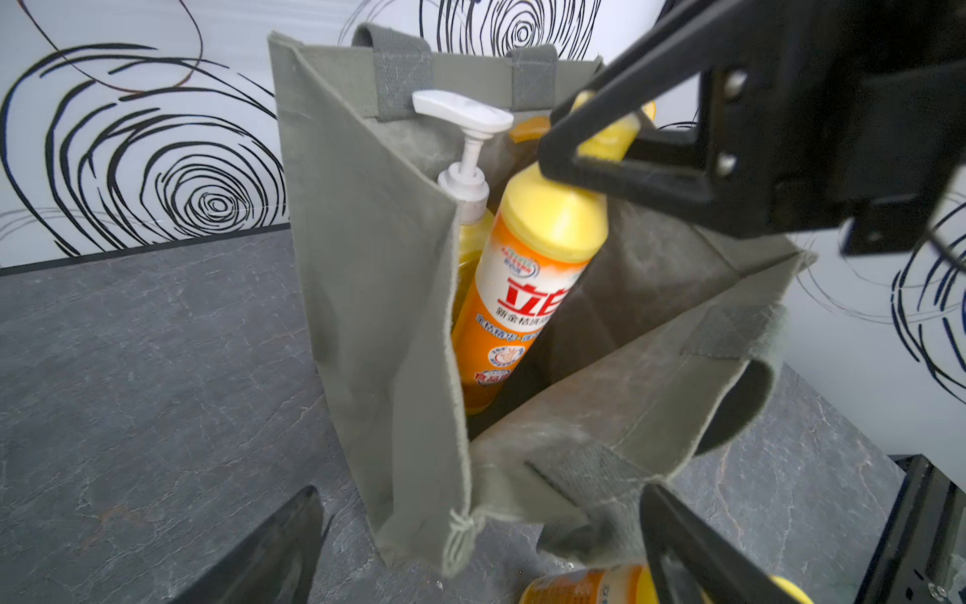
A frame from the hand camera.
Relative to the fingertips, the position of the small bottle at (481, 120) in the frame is higher.
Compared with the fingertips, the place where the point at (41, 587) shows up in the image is lower.
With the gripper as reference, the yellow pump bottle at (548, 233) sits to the right.
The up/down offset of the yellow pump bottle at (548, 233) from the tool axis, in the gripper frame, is 2in up.
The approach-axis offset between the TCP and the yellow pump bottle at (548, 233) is 3in.
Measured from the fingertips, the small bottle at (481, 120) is 7in away.
